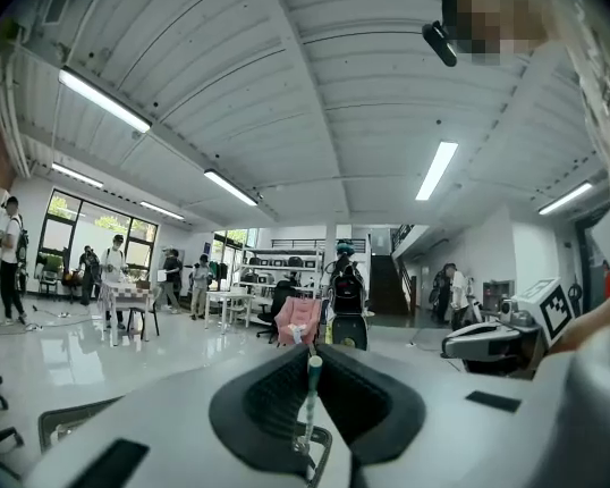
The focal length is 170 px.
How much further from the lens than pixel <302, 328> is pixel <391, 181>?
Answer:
1.2 feet
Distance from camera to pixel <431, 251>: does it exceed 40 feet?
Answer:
no
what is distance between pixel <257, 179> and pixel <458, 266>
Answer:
17.8 feet
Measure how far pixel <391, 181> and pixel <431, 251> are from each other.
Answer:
11.9 feet
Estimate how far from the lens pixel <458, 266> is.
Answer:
12.2 feet
